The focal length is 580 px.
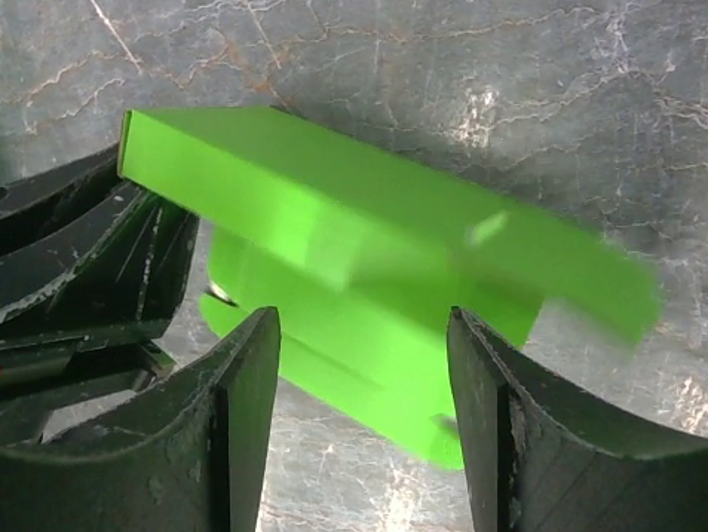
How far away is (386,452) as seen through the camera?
0.926 ft

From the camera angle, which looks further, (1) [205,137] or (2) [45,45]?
(2) [45,45]

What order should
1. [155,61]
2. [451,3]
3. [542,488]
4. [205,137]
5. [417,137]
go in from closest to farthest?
[542,488], [205,137], [451,3], [417,137], [155,61]

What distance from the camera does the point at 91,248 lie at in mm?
187

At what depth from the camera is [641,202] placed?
19.8cm

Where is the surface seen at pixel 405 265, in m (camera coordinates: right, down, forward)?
(0.014, 0.000, 0.155)

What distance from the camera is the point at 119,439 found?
73 millimetres

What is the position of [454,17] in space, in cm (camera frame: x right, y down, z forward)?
(3.8, -9.3, 21.4)

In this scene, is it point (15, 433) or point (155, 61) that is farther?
point (155, 61)

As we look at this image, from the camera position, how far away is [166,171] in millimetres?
196

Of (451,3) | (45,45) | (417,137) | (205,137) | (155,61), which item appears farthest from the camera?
(45,45)

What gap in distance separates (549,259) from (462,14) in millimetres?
106

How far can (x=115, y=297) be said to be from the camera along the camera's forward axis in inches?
8.09

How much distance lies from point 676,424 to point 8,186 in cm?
25.1

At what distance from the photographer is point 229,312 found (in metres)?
0.28

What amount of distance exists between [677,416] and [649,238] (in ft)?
0.22

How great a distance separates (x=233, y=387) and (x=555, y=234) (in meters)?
0.12

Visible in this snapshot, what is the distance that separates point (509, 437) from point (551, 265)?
8.2 cm

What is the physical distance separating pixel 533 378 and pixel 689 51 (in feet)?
0.47

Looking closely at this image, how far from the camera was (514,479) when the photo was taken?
84mm

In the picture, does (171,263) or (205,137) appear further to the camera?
(171,263)

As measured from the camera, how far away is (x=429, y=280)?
0.15m

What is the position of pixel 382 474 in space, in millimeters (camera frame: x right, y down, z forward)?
(14, 102, 287)
